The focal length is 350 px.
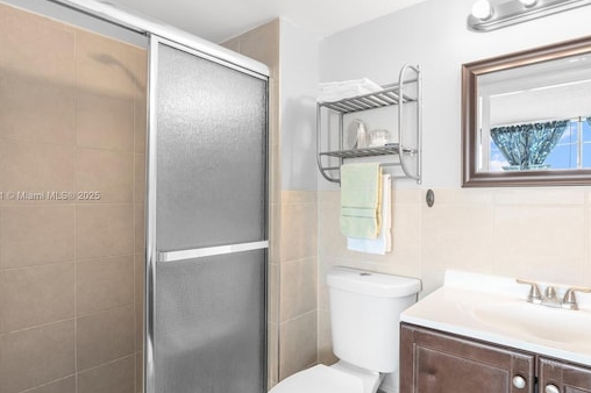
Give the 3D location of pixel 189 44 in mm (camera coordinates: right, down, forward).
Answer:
(-434, -629, 1496)

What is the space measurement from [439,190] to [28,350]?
84.8 inches

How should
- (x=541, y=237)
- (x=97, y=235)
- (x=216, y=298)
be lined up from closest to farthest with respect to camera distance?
(x=541, y=237) < (x=216, y=298) < (x=97, y=235)

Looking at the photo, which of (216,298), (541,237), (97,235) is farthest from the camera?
(97,235)

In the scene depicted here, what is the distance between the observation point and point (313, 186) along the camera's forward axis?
6.64 ft

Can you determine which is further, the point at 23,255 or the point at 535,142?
the point at 23,255

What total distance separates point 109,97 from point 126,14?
1007 mm

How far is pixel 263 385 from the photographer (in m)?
1.88

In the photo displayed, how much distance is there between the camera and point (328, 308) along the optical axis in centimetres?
199

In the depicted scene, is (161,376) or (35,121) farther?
(35,121)

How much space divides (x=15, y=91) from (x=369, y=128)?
175 centimetres

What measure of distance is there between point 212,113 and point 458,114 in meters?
1.10

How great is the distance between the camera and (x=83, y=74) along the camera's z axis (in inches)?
80.8

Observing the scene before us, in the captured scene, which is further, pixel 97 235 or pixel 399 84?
pixel 97 235

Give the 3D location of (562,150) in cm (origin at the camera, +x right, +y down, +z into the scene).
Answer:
(100, -17, 124)

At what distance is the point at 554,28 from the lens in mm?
1272

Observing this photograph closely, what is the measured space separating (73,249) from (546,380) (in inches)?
86.3

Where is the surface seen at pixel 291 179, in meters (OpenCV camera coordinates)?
(-0.02, -0.09, 1.90)

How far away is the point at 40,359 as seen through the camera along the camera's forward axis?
1896mm

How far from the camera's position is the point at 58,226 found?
1.96 m

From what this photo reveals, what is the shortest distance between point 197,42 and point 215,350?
1.36 meters

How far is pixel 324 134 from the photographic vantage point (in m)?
2.01

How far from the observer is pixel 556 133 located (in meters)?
1.26
